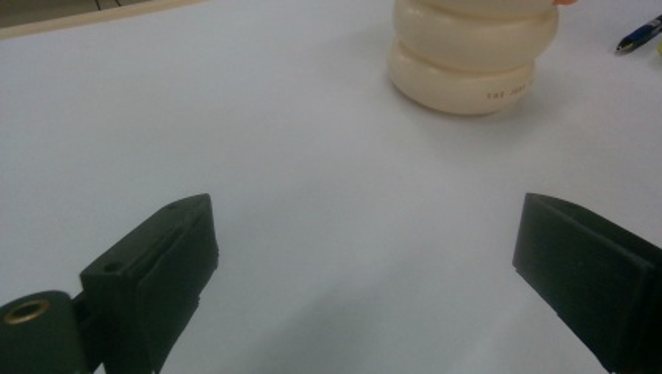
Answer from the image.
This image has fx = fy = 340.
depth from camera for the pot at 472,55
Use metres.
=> 0.195 metres
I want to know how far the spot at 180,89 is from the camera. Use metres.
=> 0.250 metres
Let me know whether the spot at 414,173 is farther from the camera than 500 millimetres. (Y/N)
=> N
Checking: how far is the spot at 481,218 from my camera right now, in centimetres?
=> 17.6 centimetres
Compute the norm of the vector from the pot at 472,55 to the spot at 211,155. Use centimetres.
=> 16.5 centimetres
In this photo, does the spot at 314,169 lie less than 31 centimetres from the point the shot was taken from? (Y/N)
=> Y
